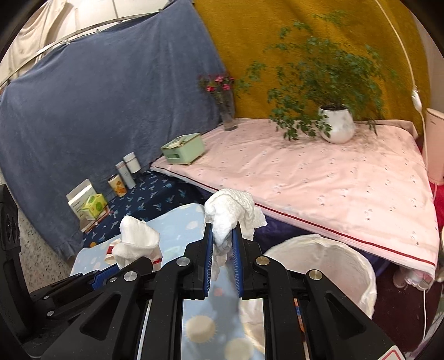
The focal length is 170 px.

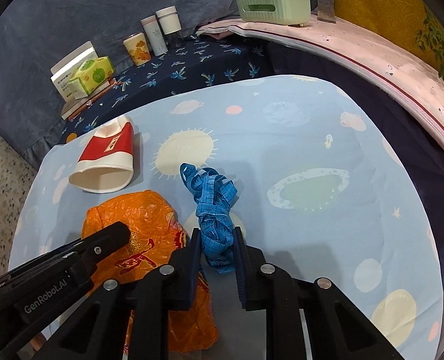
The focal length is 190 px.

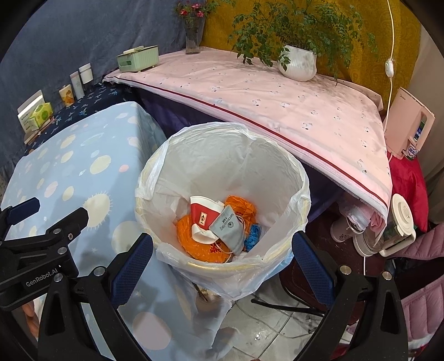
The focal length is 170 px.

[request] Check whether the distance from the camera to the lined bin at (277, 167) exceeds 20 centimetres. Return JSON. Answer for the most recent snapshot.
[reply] {"value": true}
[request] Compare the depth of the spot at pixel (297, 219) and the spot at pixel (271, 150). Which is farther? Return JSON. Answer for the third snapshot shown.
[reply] {"value": "spot at pixel (271, 150)"}
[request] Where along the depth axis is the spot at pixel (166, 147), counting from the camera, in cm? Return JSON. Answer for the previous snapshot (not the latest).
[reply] {"value_cm": 19.4}
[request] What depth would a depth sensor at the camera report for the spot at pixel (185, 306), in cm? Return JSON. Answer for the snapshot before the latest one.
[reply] {"value_cm": 6.0}
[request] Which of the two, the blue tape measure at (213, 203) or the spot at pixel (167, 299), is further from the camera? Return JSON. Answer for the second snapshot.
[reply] {"value": "blue tape measure at (213, 203)"}
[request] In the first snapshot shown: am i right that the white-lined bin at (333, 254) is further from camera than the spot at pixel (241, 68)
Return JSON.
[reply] {"value": false}
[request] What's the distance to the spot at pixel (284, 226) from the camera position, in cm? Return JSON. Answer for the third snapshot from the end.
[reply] {"value_cm": 40.6}
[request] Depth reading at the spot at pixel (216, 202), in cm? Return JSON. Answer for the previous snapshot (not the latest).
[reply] {"value_cm": 12.8}
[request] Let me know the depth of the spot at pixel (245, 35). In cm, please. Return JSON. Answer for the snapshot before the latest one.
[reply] {"value_cm": 40.8}
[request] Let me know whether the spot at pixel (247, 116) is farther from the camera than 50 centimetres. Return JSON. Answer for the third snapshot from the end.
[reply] {"value": true}
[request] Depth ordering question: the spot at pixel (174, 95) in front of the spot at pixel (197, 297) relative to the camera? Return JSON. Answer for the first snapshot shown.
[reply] {"value": false}
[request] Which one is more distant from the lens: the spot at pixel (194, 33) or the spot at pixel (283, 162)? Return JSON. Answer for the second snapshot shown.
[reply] {"value": "spot at pixel (194, 33)"}
